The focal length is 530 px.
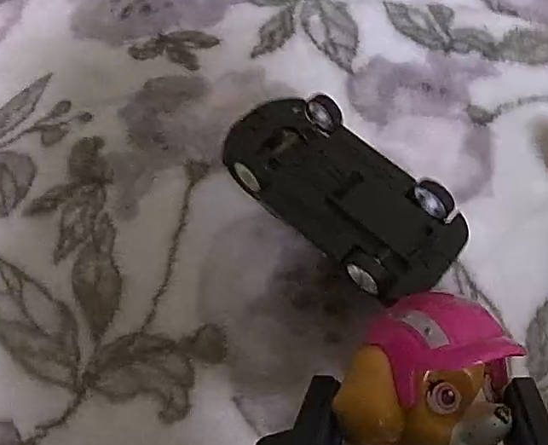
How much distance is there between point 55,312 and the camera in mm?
158

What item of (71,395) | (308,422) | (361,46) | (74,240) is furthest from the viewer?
(361,46)

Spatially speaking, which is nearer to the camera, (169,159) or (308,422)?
(308,422)

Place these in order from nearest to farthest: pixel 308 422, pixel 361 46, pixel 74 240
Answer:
pixel 308 422 < pixel 74 240 < pixel 361 46

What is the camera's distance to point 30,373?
15.0cm

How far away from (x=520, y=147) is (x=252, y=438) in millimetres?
135

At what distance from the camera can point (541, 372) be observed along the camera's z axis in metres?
0.139

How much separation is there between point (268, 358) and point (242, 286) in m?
0.023

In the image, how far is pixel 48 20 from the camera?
0.689 feet

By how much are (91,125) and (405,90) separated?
0.387 ft

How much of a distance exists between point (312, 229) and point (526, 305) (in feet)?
0.238

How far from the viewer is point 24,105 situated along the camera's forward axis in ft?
0.643

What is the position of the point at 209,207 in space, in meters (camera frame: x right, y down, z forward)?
(-0.021, -0.005, 0.170)

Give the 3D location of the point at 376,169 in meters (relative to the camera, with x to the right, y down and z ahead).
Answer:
(0.029, -0.015, 0.146)

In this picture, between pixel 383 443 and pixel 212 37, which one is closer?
pixel 383 443

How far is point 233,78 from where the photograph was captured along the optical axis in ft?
0.633

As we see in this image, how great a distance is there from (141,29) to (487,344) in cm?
18.4

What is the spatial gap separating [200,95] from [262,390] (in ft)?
0.351

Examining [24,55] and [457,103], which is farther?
[24,55]

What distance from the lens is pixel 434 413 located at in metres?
0.094

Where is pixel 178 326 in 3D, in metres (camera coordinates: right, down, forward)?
(-0.029, 0.030, 0.154)

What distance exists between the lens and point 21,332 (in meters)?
0.156

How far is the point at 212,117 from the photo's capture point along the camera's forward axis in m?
0.186
